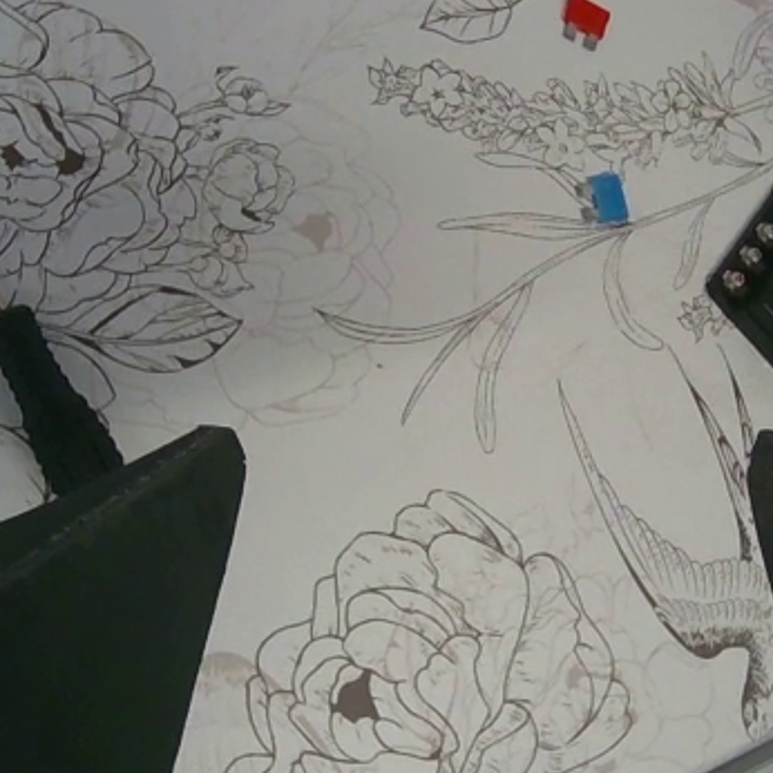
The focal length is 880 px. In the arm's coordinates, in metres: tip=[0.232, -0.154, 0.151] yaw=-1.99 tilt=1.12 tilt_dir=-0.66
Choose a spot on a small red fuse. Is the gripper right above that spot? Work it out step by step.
Small red fuse: at (584, 18)
Where the gripper would land: (285, 472)
Error right in the picture ≈ 0.112 m
Error up in the picture ≈ 0.183 m
Picture right, in the arm's axes = (cos(yaw), sin(yaw)) = (cos(-1.99), sin(-1.99)) = (-0.407, -0.913)
Picture up, in the arm's axes = (-sin(yaw), cos(yaw)) = (0.913, -0.407)
Move = error right × picture right + error up × picture up = 0.112 × (-0.407, -0.913) + 0.183 × (0.913, -0.407) = (0.121, -0.177) m
New position = tip + move = (0.232, -0.154) + (0.121, -0.177) = (0.353, -0.331) m
Distance to move = √(0.121² + (-0.177)²) = 0.214 m
Lined up (within 0.02 m)? 0.214 ≥ 0.02, so no
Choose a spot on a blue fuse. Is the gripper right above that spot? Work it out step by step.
Blue fuse: at (604, 202)
Where the gripper would land: (285, 472)
Error right in the picture ≈ 0.121 m
Error up in the picture ≈ 0.107 m
Picture right, in the arm's axes = (cos(yaw), sin(yaw)) = (cos(-1.99), sin(-1.99)) = (-0.407, -0.913)
Picture up, in the arm's axes = (-sin(yaw), cos(yaw)) = (0.913, -0.407)
Move = error right × picture right + error up × picture up = 0.121 × (-0.407, -0.913) + 0.107 × (0.913, -0.407) = (0.048, -0.154) m
New position = tip + move = (0.232, -0.154) + (0.048, -0.154) = (0.280, -0.308) m
Distance to move = √(0.048² + (-0.154)²) = 0.161 m
Lined up (within 0.02 m)? 0.161 ≥ 0.02, so no
